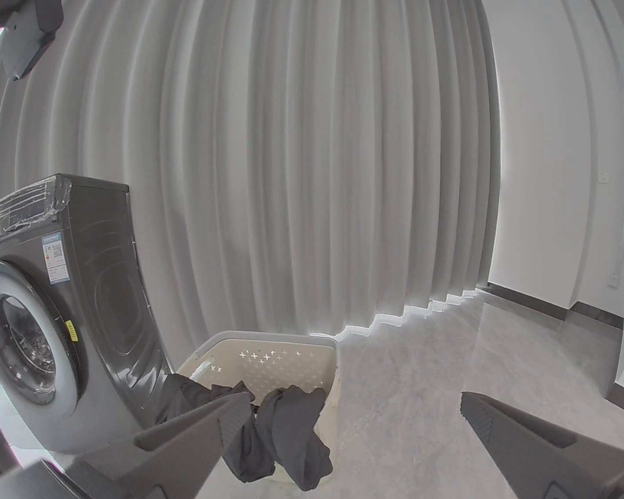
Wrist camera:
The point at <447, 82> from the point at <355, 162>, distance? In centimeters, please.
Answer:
90.4 centimeters
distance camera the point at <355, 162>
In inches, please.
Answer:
41.5 inches
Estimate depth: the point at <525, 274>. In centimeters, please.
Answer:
125.4 centimeters
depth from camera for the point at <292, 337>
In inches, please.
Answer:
23.8 inches
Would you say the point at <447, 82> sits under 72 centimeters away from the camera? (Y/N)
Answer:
N
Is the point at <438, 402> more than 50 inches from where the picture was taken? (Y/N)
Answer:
N
